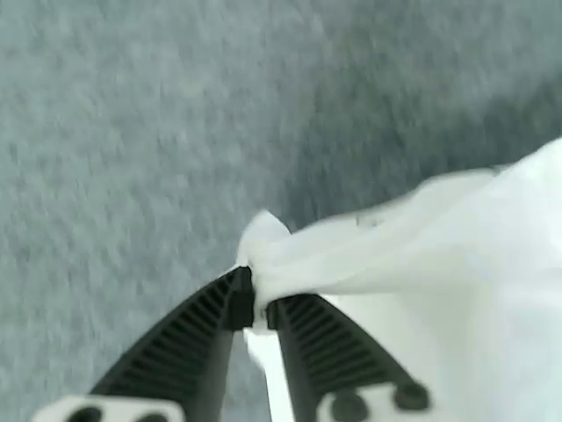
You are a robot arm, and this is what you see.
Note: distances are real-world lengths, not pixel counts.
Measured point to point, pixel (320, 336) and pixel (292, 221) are 125 mm apart.
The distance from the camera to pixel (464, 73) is 217 mm.
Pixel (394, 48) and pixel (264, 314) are 171 mm apart.
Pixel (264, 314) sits 126 mm from the camera.
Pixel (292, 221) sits 222 mm from the camera.
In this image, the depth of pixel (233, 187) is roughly 227 mm.
